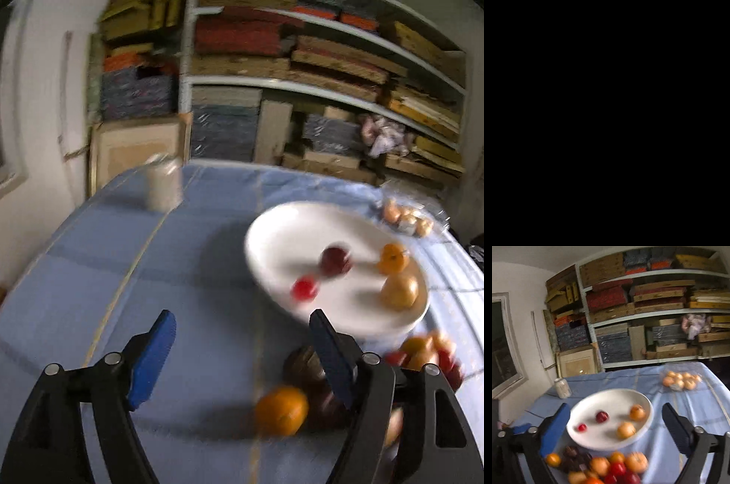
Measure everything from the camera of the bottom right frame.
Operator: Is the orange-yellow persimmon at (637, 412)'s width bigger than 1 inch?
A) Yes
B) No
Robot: A
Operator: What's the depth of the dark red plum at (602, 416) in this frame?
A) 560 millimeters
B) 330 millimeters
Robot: B
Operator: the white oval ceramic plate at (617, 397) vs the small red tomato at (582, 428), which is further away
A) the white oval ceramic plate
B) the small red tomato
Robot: A
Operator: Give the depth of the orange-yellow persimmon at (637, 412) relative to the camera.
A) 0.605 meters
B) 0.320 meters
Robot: B
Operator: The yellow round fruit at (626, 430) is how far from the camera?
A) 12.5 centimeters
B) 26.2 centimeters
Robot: B
